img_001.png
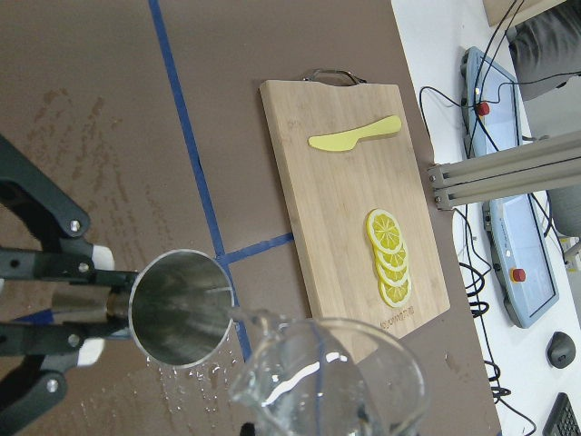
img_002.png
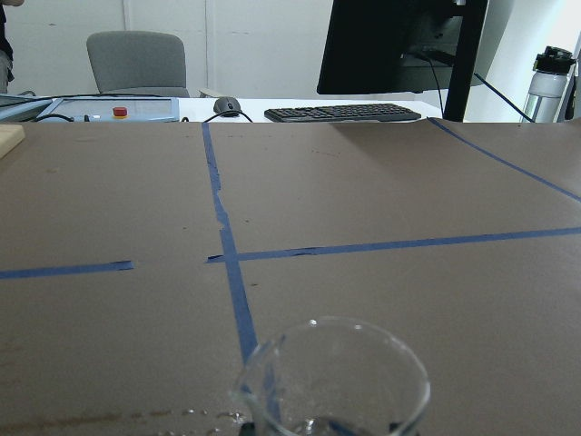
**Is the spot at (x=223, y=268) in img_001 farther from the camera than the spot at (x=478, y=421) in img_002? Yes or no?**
yes

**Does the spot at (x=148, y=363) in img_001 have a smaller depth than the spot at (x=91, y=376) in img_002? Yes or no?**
no

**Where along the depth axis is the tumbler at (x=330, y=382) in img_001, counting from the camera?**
21.2 cm

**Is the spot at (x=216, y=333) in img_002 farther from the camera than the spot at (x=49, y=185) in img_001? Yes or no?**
yes

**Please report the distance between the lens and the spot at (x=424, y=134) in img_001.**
64.2 cm

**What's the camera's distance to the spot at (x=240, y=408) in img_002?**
20.5 cm

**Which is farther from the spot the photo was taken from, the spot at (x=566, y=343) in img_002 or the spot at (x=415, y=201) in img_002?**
the spot at (x=415, y=201) in img_002

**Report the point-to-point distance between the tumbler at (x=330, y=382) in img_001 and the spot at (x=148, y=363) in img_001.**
20.0 cm

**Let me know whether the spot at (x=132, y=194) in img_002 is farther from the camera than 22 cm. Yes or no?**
yes

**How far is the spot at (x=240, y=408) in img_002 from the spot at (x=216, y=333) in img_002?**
5.4 cm

